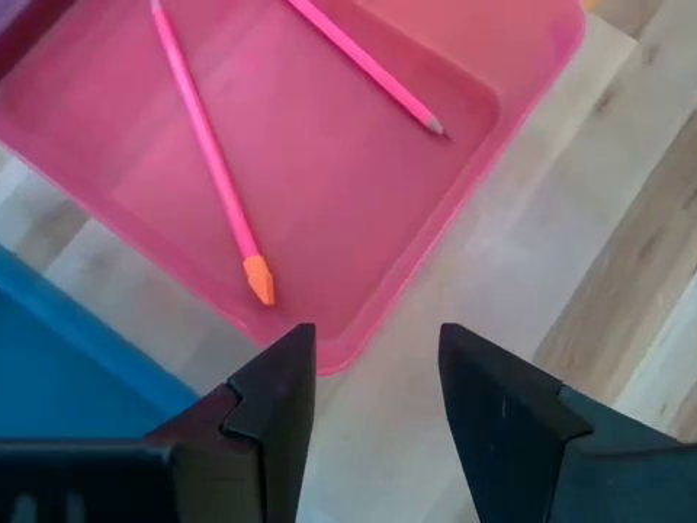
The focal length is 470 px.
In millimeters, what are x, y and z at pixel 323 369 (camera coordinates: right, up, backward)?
(-12, -50, -218)

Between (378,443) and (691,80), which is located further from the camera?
(691,80)

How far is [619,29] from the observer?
26.0 cm

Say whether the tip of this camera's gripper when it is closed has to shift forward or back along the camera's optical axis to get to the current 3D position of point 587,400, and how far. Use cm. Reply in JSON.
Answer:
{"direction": "back", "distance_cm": 3.9}

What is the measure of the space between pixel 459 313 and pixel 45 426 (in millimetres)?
207

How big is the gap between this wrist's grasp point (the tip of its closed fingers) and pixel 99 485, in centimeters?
8.0

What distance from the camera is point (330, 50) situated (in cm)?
25.7

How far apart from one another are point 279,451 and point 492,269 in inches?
7.42

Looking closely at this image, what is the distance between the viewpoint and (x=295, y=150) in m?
0.247

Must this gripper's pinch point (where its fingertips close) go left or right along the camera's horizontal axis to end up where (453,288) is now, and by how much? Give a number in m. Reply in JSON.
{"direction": "right", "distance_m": 0.043}

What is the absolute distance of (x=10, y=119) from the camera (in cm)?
25.2

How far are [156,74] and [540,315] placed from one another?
238 millimetres

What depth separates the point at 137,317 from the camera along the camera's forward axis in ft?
0.762

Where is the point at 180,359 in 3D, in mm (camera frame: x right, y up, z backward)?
(-82, -48, -228)

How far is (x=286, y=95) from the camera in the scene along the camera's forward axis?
253 millimetres

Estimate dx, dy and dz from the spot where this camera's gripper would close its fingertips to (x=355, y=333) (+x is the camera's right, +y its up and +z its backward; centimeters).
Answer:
(-0.6, -1.5, -12.0)

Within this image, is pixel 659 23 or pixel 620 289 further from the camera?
pixel 659 23

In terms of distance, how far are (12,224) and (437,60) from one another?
0.792ft

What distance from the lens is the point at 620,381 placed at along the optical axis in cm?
22.4

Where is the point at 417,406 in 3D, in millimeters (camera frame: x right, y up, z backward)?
(33, -68, -223)

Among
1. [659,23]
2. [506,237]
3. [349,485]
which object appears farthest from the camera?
[659,23]

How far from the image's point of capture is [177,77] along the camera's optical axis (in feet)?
0.828

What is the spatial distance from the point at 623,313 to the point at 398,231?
0.117 m

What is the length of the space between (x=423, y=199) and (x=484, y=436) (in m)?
0.172

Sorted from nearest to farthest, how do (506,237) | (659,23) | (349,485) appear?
(349,485) < (506,237) < (659,23)

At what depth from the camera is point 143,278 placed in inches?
9.29

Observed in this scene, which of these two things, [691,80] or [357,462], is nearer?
[357,462]
